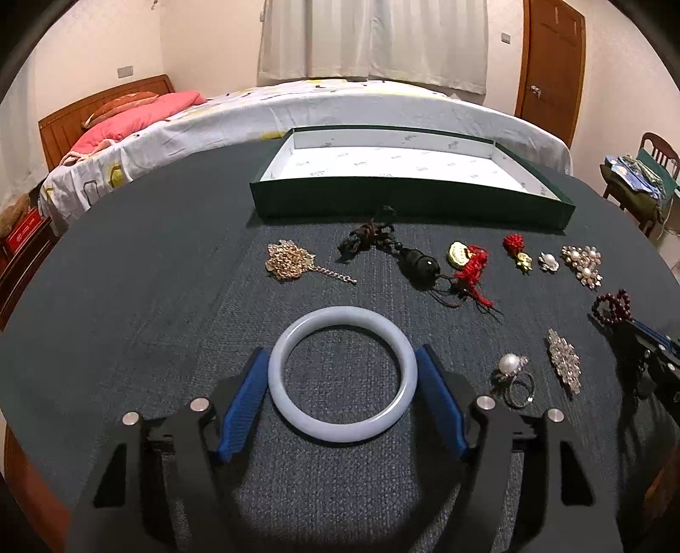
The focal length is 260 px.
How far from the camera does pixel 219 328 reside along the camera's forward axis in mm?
136

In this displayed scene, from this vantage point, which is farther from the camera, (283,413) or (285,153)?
(285,153)

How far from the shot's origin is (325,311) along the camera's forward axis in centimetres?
13.3

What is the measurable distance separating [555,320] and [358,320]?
137 millimetres

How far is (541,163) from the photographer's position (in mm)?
503

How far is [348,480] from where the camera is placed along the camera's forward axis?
0.083 meters

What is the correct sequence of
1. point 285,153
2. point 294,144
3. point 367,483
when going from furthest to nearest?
point 294,144, point 285,153, point 367,483

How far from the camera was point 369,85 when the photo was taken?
0.995 m

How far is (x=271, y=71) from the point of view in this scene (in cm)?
132.5

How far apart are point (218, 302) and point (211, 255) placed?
5.3 cm

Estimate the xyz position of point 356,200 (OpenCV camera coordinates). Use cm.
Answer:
(1.1, -6.8, 20.0)

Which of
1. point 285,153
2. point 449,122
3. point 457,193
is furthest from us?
point 449,122

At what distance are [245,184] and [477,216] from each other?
0.253 meters

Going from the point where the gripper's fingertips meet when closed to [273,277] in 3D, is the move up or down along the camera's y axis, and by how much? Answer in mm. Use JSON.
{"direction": "up", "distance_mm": 40}

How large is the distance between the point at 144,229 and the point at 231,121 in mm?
432

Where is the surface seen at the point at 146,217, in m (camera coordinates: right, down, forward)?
(-0.241, -0.085, 0.244)

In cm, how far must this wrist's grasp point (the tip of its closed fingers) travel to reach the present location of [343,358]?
0.6

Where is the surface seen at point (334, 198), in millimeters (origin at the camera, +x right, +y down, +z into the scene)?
(-7, -69, 197)

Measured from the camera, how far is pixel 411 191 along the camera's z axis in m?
0.191

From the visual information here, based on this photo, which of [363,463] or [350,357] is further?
[350,357]

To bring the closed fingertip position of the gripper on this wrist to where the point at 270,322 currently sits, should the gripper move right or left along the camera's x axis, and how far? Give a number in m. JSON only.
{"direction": "left", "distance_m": 0.040}

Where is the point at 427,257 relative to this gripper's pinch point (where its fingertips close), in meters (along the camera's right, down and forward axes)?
(0.052, -0.052, 0.023)

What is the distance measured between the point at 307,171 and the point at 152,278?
203 mm

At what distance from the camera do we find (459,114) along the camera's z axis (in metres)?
0.466

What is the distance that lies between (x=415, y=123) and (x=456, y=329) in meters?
0.537

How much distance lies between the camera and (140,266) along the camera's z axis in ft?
0.582

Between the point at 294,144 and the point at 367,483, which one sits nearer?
the point at 367,483
